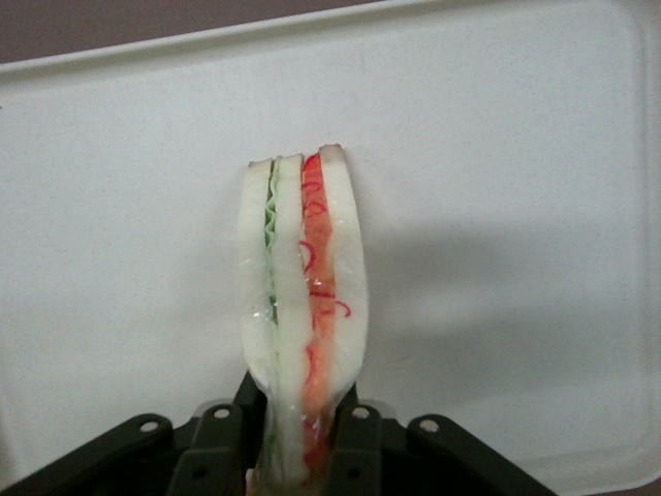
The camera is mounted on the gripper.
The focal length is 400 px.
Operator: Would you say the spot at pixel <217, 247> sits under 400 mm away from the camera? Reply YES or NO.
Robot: YES
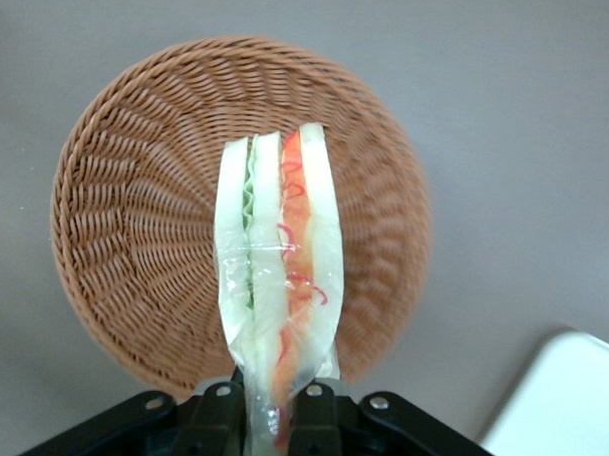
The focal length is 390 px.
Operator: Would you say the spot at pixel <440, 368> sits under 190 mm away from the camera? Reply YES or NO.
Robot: NO
